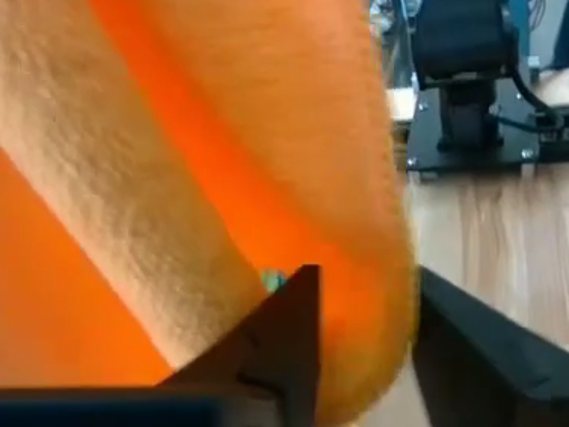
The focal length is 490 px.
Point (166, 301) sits 3.9 inches from the camera.
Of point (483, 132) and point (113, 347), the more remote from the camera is point (483, 132).
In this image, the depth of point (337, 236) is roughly 4.2 inches.
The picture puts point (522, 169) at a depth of 17.5 inches.
